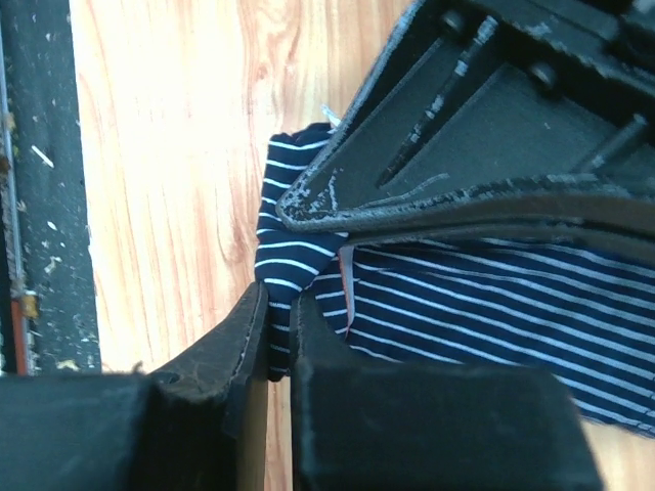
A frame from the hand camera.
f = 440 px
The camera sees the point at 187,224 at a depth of 17 cm.
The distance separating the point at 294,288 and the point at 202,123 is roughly 8 cm.
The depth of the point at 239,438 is 8 cm.
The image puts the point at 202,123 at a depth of 17 cm.
